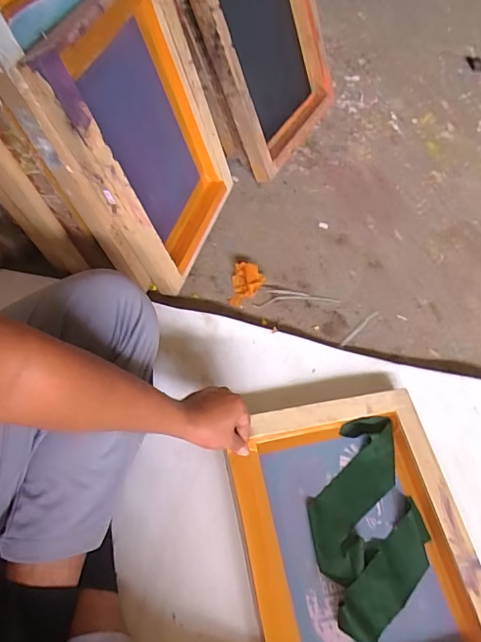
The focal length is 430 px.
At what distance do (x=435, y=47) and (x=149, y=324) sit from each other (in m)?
1.22

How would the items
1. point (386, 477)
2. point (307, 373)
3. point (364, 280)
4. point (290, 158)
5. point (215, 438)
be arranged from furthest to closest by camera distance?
point (290, 158)
point (364, 280)
point (307, 373)
point (386, 477)
point (215, 438)

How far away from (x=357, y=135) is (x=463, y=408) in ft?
2.24

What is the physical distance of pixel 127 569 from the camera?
57.7 centimetres

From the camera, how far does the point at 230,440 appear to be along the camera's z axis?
0.60 m

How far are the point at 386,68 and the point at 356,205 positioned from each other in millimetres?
526

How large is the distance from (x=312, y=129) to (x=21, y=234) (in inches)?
27.39

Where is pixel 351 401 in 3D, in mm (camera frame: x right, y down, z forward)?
(179, 131, 699)

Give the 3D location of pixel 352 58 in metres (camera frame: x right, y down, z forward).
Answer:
(0.305, -0.718, 1.207)

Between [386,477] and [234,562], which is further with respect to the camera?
[386,477]

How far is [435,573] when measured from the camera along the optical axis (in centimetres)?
61.3

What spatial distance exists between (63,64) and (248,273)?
17.51 inches

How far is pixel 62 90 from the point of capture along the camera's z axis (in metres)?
0.51

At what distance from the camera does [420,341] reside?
2.679 ft

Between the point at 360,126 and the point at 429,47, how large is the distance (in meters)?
0.42

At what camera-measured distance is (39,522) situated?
481 mm

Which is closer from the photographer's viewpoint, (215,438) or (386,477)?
(215,438)

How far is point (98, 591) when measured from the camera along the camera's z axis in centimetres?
50.5

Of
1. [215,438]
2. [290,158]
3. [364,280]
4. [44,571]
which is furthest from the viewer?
[290,158]

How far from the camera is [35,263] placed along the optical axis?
2.460 ft

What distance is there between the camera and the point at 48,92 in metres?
0.51

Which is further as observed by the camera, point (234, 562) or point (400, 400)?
point (400, 400)

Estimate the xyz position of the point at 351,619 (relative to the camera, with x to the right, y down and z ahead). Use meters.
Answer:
(0.147, 0.397, 0.568)
